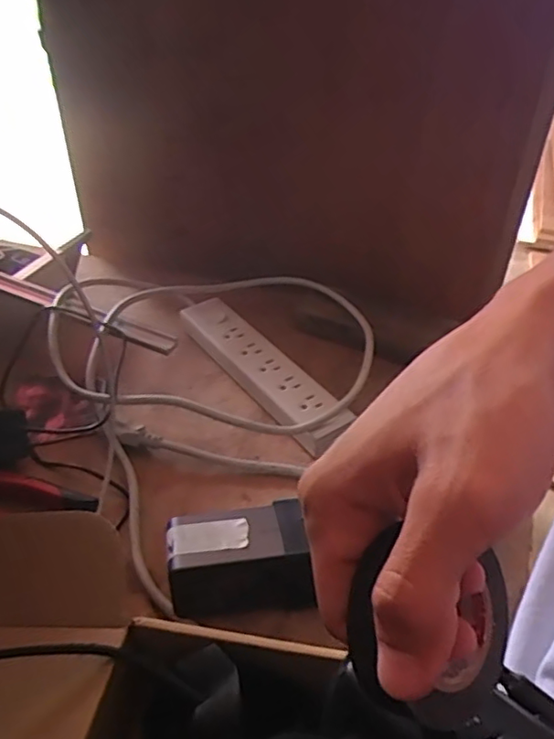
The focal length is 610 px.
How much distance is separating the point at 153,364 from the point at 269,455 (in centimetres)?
17.1

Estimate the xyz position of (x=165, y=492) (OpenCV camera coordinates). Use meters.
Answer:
(-0.094, 0.104, 0.518)

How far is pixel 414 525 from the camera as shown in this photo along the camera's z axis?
0.172m

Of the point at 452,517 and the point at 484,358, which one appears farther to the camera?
the point at 484,358

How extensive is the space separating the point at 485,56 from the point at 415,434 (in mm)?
537

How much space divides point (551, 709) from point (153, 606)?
10.83 inches

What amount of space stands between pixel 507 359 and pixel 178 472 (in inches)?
15.15

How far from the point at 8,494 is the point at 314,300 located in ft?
1.197

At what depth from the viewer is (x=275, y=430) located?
1.710 feet

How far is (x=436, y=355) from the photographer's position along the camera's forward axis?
0.686 feet

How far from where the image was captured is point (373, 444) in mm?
197

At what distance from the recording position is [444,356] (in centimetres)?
20.5

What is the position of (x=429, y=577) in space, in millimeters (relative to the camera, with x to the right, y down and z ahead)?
(42, 57, 167)

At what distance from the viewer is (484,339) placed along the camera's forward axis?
0.665ft

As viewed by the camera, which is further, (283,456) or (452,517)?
(283,456)

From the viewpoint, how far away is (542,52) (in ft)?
1.943

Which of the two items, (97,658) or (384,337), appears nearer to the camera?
(97,658)

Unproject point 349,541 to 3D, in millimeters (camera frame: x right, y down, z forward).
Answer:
(24, 57, 203)

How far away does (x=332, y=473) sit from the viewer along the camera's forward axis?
0.204 metres

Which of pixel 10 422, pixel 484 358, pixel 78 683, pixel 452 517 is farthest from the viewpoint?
pixel 10 422

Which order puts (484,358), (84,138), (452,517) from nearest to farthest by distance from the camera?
(452,517), (484,358), (84,138)

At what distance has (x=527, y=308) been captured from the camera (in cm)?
20.8

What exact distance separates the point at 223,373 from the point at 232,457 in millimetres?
119
